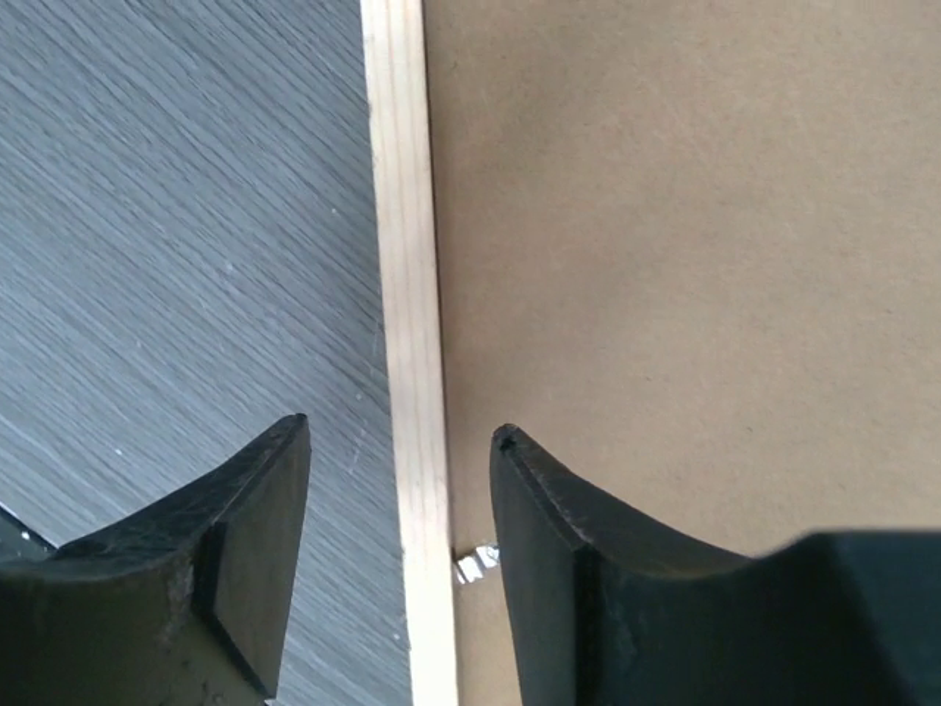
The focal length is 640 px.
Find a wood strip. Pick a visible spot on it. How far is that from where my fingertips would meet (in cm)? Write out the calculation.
Where the fingertips would meet: at (397, 438), depth: about 14.9 cm
Wood strip: at (393, 33), depth: about 16.0 cm
Ahead = object depth - fingertip depth = 16.0 - 14.9 = 1.1 cm
Right of the fingertips: about -0.1 cm
Down from the fingertips: about -10.1 cm
Distance = sqrt(ahead^2 + right^2 + down^2) = sqrt(1.1^2 + (-0.1)^2 + (-10.1)^2) = 10.2 cm
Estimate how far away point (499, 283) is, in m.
0.182
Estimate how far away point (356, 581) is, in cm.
22.0
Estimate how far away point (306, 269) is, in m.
0.190
